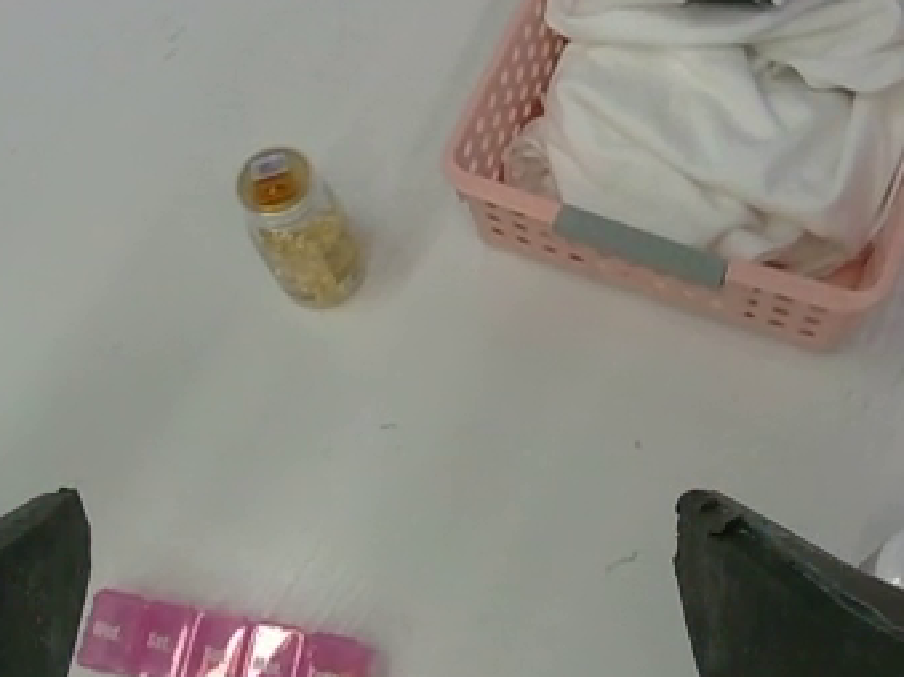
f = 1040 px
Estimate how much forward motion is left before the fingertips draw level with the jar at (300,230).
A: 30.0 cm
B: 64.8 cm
A
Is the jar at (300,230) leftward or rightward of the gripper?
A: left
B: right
A
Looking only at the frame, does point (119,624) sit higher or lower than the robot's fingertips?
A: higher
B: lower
B
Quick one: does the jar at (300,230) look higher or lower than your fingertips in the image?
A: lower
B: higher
B
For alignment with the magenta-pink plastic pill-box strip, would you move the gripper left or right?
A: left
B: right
A
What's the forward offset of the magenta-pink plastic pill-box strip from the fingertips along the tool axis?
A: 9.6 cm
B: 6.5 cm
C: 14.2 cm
C
